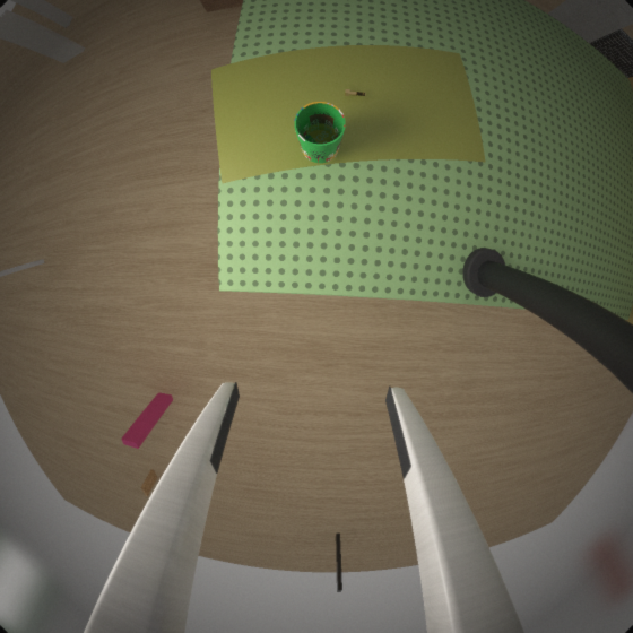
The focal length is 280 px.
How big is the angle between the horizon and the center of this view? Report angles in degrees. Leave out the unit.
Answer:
71
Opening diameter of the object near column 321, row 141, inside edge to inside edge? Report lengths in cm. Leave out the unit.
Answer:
5.8
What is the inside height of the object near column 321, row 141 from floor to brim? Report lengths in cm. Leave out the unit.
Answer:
10.4
